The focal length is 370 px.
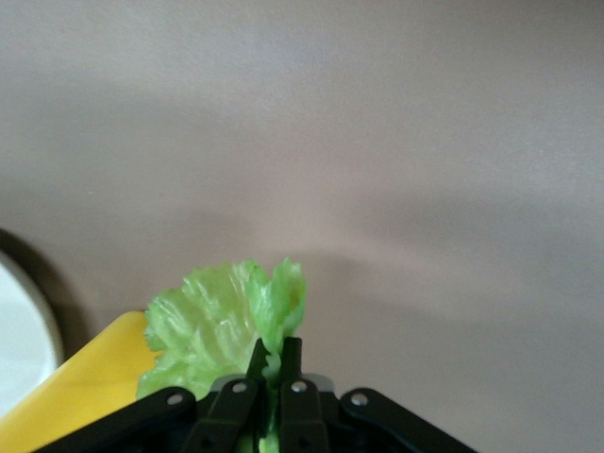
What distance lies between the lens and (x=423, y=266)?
0.755ft

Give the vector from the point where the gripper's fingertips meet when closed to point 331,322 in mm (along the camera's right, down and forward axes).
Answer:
(29, 3, 81)

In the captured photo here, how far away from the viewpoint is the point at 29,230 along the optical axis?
10.11 inches

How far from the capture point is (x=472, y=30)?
197 millimetres

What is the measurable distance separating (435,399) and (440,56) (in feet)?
0.73

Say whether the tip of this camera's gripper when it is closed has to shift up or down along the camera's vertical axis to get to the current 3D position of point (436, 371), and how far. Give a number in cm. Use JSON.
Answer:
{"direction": "down", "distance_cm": 3.8}

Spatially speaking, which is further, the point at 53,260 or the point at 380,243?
the point at 53,260

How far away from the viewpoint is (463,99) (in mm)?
205

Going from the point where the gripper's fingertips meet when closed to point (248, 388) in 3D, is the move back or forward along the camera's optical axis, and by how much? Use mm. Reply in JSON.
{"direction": "back", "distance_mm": 47}

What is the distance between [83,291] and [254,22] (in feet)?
0.71

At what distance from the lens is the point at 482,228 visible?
8.70 inches

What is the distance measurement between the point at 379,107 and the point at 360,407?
16.4cm

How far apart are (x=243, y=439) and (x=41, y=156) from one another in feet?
0.79

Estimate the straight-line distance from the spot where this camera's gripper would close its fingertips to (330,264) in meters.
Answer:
0.09

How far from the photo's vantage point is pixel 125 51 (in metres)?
0.22

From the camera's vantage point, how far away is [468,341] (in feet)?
0.78

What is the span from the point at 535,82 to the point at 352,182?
11.4 centimetres

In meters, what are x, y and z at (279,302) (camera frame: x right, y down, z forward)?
(-0.011, 0.033, 0.162)

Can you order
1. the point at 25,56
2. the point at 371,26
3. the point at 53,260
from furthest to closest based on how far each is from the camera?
the point at 53,260 > the point at 25,56 > the point at 371,26

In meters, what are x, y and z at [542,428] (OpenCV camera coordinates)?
(0.163, 0.138, 0.249)

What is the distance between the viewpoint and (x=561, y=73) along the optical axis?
197 millimetres

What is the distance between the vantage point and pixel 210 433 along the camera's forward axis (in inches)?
3.51

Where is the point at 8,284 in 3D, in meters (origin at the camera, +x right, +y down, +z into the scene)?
(-0.214, 0.041, 0.261)

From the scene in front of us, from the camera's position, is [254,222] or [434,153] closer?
[434,153]

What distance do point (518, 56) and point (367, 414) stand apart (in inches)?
7.89

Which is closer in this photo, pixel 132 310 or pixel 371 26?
pixel 371 26

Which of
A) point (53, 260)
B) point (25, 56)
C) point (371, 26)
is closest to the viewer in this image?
point (371, 26)
